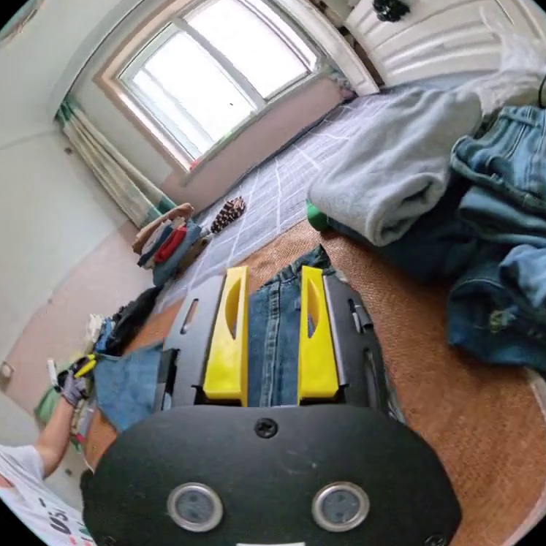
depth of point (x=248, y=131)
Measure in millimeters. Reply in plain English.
In camera coordinates, point (x=248, y=131) has a depth of 2367 millimeters.
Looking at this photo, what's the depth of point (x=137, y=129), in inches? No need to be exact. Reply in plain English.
From the viewpoint of this photo, point (x=137, y=129) is 89 inches away.
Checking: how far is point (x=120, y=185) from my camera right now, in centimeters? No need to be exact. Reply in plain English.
Point (x=120, y=185) lies at roughly 245 centimeters from the camera.
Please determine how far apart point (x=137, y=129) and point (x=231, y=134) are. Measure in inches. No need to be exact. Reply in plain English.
From point (x=137, y=129) to point (x=231, y=134) it is 60 inches.
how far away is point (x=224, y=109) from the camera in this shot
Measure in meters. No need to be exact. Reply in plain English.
Point (x=224, y=109) is at a depth of 2.45 meters.
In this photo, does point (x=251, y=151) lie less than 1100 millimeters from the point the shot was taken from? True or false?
false
